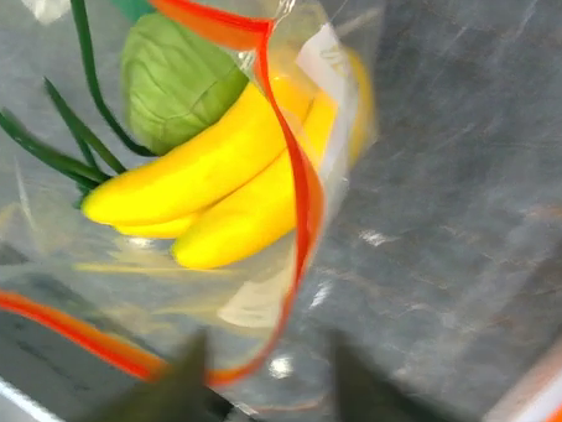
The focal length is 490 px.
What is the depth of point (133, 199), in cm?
27.7
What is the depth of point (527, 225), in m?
0.331
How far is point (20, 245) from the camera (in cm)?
42.8
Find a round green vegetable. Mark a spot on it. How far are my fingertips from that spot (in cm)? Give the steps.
Where the fingertips would meet: pixel (270, 343), depth ≈ 14.9 cm
Round green vegetable: pixel (181, 82), depth ≈ 26.5 cm
Ahead = object depth - fingertip depth = 26.5 - 14.9 = 11.6 cm
Right of the fingertips ≈ -5.0 cm
Down from the fingertips ≈ -12.7 cm
Distance = sqrt(ahead^2 + right^2 + down^2) = sqrt(11.6^2 + (-5.0)^2 + (-12.7)^2) = 17.9 cm
